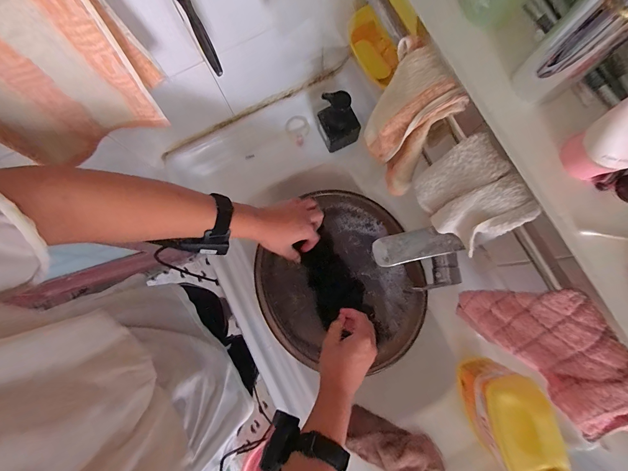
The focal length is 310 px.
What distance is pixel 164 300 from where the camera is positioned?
1.809 feet

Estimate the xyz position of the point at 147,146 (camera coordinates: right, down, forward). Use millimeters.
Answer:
(-322, -172, 603)

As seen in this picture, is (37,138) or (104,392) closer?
(104,392)

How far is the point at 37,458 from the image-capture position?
0.212m

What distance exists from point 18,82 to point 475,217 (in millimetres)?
474

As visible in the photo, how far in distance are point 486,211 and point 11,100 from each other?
48.4 centimetres

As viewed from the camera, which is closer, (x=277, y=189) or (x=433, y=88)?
(x=433, y=88)

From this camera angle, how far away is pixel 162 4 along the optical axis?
37.0cm

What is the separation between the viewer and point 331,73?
0.632 metres

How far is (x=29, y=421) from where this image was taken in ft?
0.713

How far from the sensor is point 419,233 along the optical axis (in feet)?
1.320

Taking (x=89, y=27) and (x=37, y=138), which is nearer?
(x=89, y=27)

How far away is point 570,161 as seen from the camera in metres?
0.243

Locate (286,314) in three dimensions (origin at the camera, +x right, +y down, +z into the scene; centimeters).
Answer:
(-5.4, 15.4, 60.5)

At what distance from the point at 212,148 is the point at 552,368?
63.8cm

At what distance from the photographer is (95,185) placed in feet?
1.059

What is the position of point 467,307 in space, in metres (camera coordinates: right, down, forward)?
(0.223, 0.104, 0.452)

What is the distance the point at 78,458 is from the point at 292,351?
1.078ft

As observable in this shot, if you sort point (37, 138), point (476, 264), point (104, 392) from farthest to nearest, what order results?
point (476, 264)
point (37, 138)
point (104, 392)

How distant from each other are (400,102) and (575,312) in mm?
277

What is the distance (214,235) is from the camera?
42.9 centimetres

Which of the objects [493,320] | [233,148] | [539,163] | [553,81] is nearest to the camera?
[553,81]

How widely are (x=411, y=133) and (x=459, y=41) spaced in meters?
0.106
